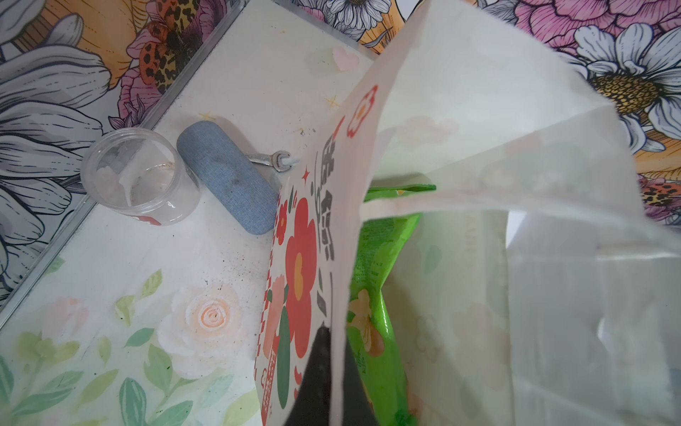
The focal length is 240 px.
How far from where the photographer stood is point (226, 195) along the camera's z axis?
0.297 metres

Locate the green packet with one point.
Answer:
[371,295]

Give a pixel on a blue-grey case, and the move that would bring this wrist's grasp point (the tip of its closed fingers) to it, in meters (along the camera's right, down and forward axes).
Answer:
(228, 176), offset (-0.128, -0.084, 0.204)

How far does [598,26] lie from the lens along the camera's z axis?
32.7 cm

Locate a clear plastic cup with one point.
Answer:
(136, 176)

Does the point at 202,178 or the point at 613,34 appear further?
the point at 613,34

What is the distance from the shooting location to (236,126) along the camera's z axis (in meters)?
0.356

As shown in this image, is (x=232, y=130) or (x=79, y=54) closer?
(x=79, y=54)

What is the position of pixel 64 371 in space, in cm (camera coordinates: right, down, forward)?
(-27.8, 16.2, 24.8)

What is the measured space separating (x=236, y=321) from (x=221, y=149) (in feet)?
0.660

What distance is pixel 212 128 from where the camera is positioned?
30.8cm

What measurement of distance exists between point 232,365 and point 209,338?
4.0 cm

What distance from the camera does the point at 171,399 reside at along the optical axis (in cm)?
26.3

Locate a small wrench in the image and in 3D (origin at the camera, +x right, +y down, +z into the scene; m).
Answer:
[274, 160], at (-0.085, -0.062, 0.353)

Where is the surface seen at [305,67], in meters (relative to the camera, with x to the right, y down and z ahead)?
(-0.045, -0.222, 0.413)

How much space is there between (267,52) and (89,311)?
0.410m

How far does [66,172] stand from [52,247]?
8.4cm

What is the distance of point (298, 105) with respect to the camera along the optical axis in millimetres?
390

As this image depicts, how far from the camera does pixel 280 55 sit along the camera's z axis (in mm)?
406

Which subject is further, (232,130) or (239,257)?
(232,130)

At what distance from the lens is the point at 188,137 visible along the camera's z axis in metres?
0.300
